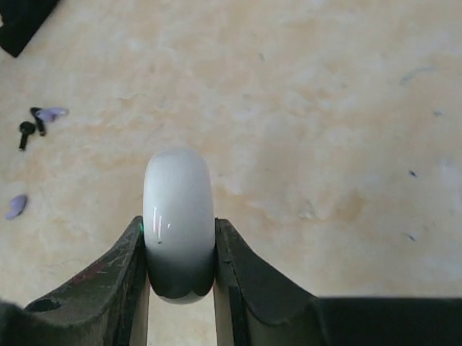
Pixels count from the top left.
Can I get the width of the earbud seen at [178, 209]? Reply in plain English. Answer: About 0.8 in.
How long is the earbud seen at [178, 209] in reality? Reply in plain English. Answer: Looks like 1.9 in.
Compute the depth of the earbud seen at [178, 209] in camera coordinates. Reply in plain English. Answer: 4.9 in from the camera.
